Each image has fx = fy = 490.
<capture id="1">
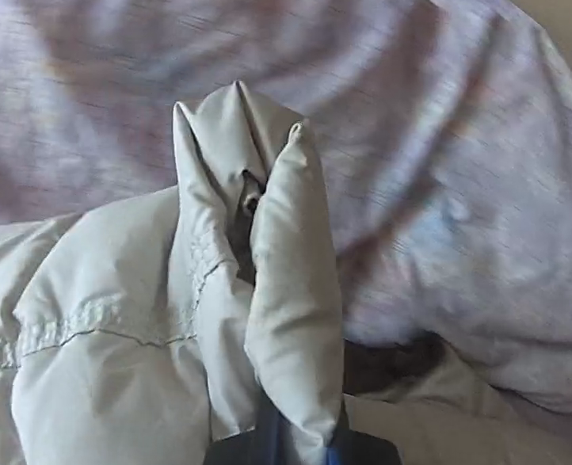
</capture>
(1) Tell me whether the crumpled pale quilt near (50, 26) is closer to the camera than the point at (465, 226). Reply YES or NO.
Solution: YES
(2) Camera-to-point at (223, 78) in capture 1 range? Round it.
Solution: 34cm
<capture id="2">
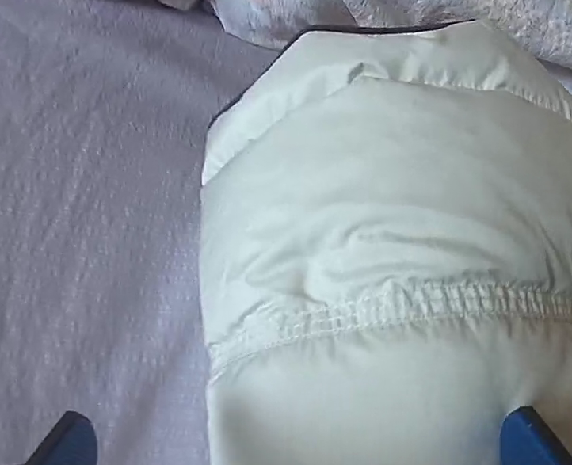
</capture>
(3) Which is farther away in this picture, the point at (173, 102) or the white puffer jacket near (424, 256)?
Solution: the point at (173, 102)
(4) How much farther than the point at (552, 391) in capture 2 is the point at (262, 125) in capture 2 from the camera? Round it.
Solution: 7cm
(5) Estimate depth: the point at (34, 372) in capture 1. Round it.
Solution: 14cm
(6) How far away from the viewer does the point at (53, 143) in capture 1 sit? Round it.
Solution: 32cm
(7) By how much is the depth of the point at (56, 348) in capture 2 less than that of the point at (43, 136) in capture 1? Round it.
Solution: 15cm
